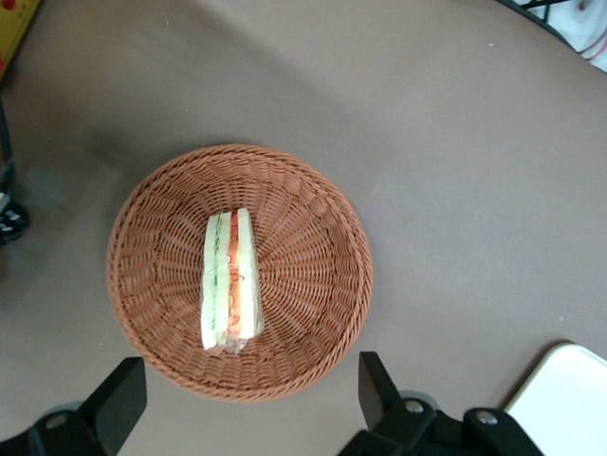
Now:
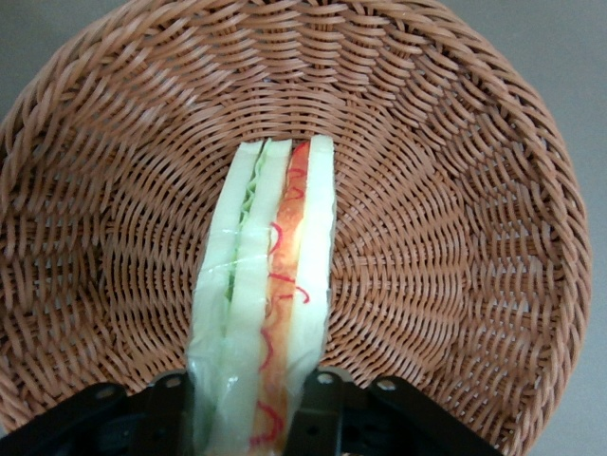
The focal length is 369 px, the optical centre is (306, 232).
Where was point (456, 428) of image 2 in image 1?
on the gripper
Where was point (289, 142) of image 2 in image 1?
[230, 212]
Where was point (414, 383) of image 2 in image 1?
[311, 319]
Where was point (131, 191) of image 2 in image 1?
[167, 237]
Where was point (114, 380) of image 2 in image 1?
[168, 323]
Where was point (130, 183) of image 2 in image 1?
[166, 233]
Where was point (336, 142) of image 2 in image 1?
[258, 207]
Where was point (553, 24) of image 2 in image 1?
[369, 130]
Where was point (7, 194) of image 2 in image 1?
[119, 248]
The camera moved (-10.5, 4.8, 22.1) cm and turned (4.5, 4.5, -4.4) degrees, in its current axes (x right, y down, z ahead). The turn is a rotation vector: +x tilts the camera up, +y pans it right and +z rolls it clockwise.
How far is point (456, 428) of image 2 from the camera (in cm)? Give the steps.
In image 1: it moves with the camera, so can't triangulate
Estimated depth ≈ 9.5 cm
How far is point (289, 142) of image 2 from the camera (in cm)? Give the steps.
In image 1: (230, 212)
Lens distortion: small
Without the rotation = (230, 212) rotated by (-4.5, -4.5, 4.4) degrees = (200, 234)
Shift in y = 234 - 142 = 92 px
Pixels from centre = 234 - 232 = 2 px
Depth = (focal length * move down - pixels from centre * move ahead) / shift = (369 * 4.8 - 2 * 22.1) / 92 = (1771.2 - 44.2) / 92 = 1727 / 92 = 18.8 cm
